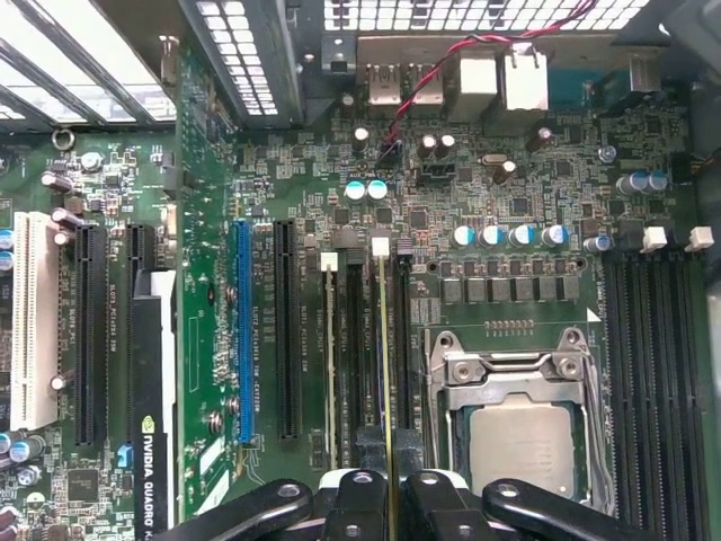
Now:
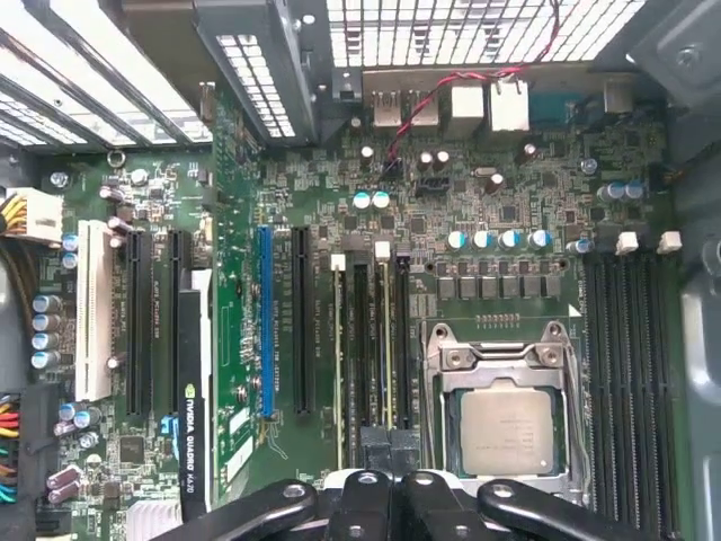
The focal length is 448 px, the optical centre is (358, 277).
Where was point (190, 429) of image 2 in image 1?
[149, 474]
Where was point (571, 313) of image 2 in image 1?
[590, 318]
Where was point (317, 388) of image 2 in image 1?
[304, 407]
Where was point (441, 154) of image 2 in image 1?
[445, 138]
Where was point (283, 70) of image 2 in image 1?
[265, 22]
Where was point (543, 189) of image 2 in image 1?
[558, 180]
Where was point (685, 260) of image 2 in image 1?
[711, 259]
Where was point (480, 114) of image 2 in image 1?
[493, 90]
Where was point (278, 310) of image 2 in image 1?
[258, 317]
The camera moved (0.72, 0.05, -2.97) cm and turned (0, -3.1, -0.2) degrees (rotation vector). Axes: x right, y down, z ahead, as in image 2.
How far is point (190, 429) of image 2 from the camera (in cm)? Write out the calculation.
Match in image 1: (149, 474)
Lens distortion: small
Without the rotation = (149, 474) rotated by (0, 3.1, 0.2) degrees = (177, 469)
Parallax in y = 469 − 429 = 40 px
Pixels from centre = 469 − 277 = 192 px
Depth = (focal length × move down − pixels from centre × move ahead) / parallax = (448 × 0.05 − 192 × (-2.97)) / 40 = (22.4 − (-570.24)) / 40 = 592.64 / 40 = 14.8 cm
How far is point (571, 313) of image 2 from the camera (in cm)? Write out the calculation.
Match in image 1: (590, 318)
Lens distortion: small
Without the rotation = (590, 318) rotated by (0, 3.1, 0.2) degrees = (622, 320)
Parallax in x = 622 − 571 = 51 px
Pixels from centre = 622 − 358 = 264 px
Depth = (focal length × move right − pixels from centre × move ahead) / parallax = (448 × 0.72 − 264 × (-2.97)) / 51 = (322.56 − (-784.08)) / 51 = 1106.64 / 51 = 21.7 cm
